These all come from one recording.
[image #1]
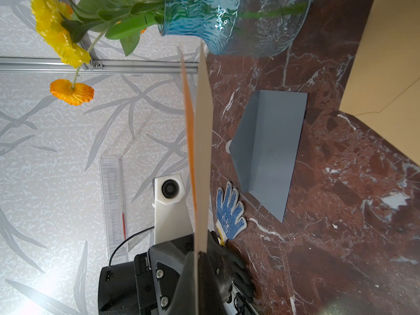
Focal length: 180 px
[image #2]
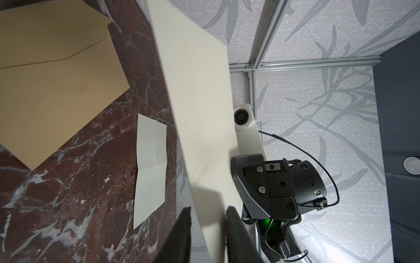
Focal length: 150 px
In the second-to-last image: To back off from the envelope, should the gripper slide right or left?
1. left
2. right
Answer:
1. left
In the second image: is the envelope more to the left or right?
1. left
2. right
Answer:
1. left
